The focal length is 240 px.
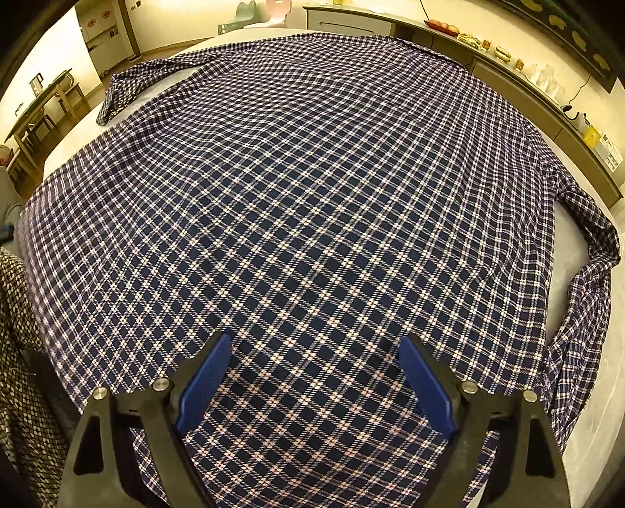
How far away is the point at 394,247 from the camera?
15.8 cm

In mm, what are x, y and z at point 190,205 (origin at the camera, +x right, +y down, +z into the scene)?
(-99, -49, 171)

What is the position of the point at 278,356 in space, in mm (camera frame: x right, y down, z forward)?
(-20, 52, 131)

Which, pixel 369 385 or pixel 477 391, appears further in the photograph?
pixel 369 385

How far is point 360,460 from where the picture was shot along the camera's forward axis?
104mm

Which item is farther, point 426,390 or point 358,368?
point 358,368

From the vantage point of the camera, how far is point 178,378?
0.236 ft

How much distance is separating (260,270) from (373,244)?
0.077 meters

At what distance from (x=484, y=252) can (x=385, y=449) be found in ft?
0.520

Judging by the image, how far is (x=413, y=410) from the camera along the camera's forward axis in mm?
115

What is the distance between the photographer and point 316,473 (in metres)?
0.101

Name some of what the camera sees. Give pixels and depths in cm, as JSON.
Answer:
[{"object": "shirt", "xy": [312, 195], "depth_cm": 17.5}]

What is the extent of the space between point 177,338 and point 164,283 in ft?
0.135

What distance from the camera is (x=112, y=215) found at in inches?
6.69

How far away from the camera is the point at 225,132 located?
208 millimetres

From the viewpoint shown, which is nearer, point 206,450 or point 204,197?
point 206,450

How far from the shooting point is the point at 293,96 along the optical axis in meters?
0.234
